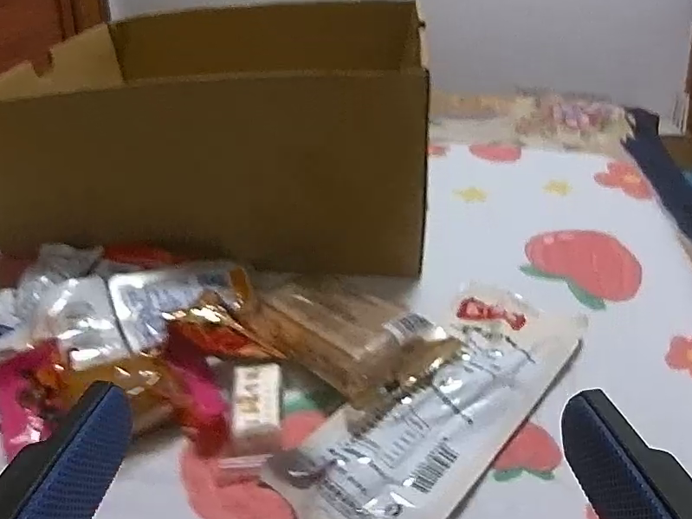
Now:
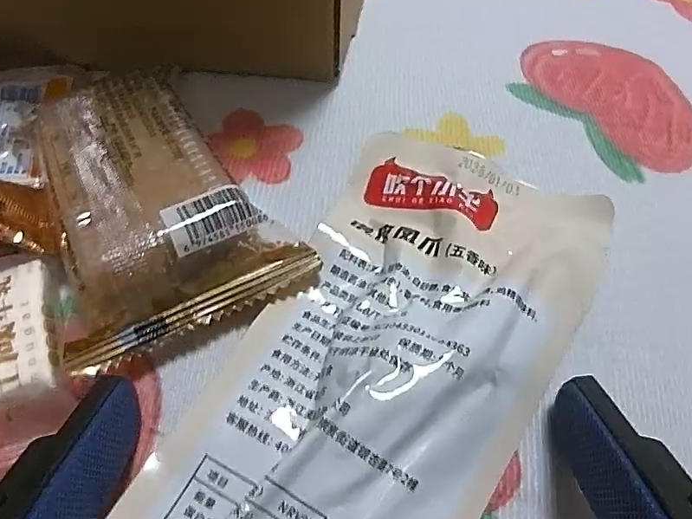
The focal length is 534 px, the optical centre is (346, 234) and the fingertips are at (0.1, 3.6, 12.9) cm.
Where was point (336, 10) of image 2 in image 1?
[422, 235]
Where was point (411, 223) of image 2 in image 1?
[479, 325]
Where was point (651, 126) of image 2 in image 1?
[609, 276]
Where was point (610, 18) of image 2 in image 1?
[579, 209]
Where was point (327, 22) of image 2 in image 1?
[417, 242]
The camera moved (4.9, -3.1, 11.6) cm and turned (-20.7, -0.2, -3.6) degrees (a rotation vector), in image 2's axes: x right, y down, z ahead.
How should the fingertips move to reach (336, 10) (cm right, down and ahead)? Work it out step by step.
Match in image 1: (422, 235)
Lens distortion: large, but it has little effect on this depth
With the camera's turn undone = (422, 235) rotated by (20.7, 0.2, 3.6) degrees = (435, 39)
Disparity in x = 435 - 336 = 99 px
Pixels from centre = 435 - 346 = 89 px
Depth = (focal length × move right - pixels from centre × move ahead) / disparity = (534 × 4.9 - 89 × 11.6) / 99 = (2616.6 - 1032.4) / 99 = 1584.2 / 99 = 16.0 cm
Right of the camera ≈ -0.3 cm
Down from the camera ≈ -7.2 cm
Offset = (right, down, depth) - fingertips = (-0.3, -7.2, 16.0) - (0.1, 3.6, 12.9) = (-0.4, -10.8, 3.1) cm
Would the fingertips close on that exact spot? no
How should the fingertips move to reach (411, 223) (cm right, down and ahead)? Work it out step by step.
Match in image 1: (479, 325)
Lens distortion: too large to triangulate
Depth ≈ 14.3 cm
Right of the camera = (x - centre x) × depth / focal length = (411 - 346) × 14.3 / 534 = 1.7 cm
Down from the camera = (y - centre y) × depth / focal length = (223 - 234) × 14.3 / 534 = -0.3 cm
Offset = (right, down, depth) - fingertips = (1.7, -0.3, 14.3) - (0.1, 3.6, 12.9) = (1.6, -3.9, 1.4) cm
Would the fingertips close on that exact spot? no
